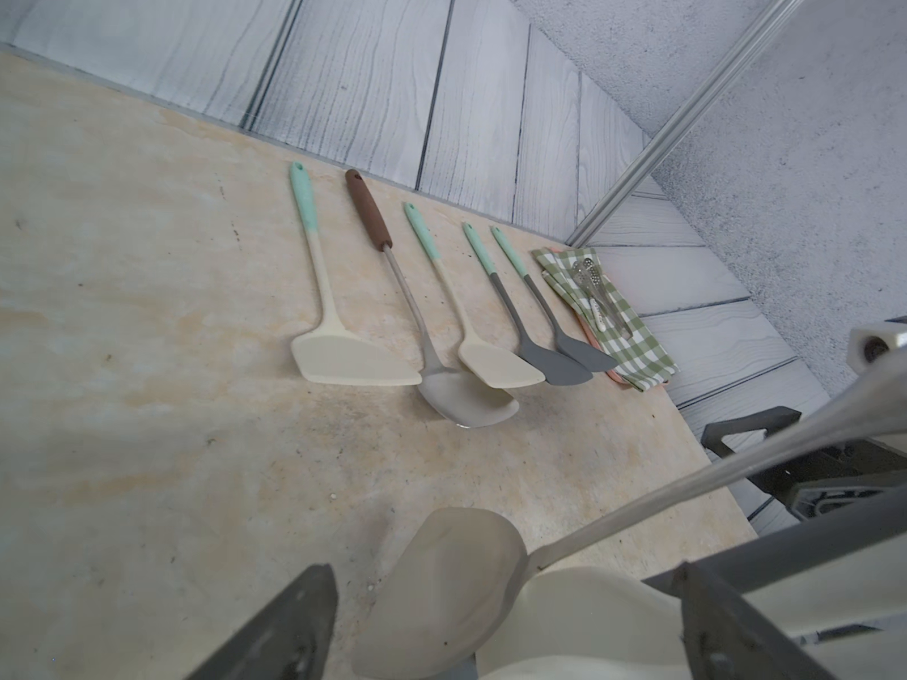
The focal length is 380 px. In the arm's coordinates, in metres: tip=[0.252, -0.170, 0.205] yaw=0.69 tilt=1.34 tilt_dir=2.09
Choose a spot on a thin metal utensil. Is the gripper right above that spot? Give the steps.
Thin metal utensil: pixel (461, 398)
Going straight down, the gripper lands: below the picture
Offset right in the picture ≈ 0.080 m
Offset up in the picture ≈ 0.213 m
Picture right, in the arm's axes = (cos(yaw), sin(yaw)) = (cos(0.69), sin(0.69)) = (0.771, 0.637)
Picture up, in the arm's axes = (-sin(yaw), cos(yaw)) = (-0.637, 0.771)
Move = offset right × picture right + offset up × picture up = 0.080 × (0.771, 0.637) + 0.213 × (-0.637, 0.771) = (-0.074, 0.215) m
Goal = tip + move = (0.252, -0.170) + (-0.074, 0.215) = (0.178, 0.045) m
Distance to move = √((-0.074)² + 0.215²) = 0.227 m
Lined up (within 0.02 m)? 0.227 ≥ 0.02, so no
